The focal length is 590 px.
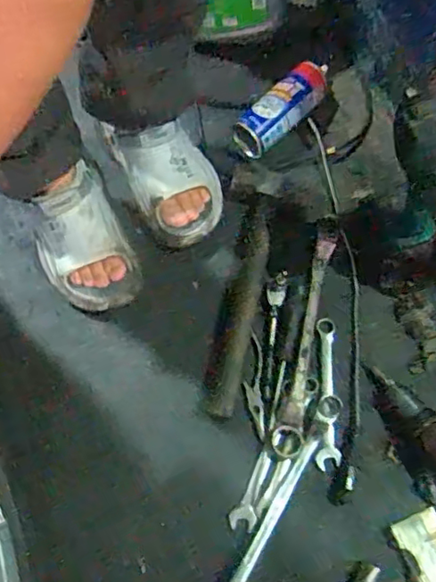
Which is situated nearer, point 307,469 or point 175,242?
point 307,469

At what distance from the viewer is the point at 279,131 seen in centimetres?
94.2

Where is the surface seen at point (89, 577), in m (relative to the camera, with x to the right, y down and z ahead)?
(-0.161, 0.357, 0.708)

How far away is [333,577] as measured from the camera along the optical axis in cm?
71.1

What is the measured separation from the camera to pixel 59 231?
84.1 cm

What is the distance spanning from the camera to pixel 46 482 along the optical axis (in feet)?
2.489

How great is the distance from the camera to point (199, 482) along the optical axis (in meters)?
0.784

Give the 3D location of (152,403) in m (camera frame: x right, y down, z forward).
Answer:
(-0.094, 0.163, 0.839)

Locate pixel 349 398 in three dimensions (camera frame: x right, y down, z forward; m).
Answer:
(0.186, 0.152, 0.812)

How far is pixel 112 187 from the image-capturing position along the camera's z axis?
3.153 feet

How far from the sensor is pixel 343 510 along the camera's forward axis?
74.9cm

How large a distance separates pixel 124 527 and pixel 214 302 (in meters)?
0.347

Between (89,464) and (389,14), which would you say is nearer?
(89,464)

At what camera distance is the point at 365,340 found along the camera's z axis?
85.0 centimetres

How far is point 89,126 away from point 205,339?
0.380 m

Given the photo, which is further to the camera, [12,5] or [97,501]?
[97,501]

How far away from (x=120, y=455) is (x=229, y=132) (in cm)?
53.0

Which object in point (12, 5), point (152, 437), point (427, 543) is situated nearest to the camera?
point (12, 5)

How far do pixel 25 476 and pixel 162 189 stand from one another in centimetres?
44.0

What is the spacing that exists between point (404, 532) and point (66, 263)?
0.588m

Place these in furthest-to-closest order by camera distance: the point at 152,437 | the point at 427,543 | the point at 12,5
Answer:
the point at 152,437 → the point at 427,543 → the point at 12,5

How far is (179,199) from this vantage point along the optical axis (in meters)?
0.915

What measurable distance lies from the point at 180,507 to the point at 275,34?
74.6cm
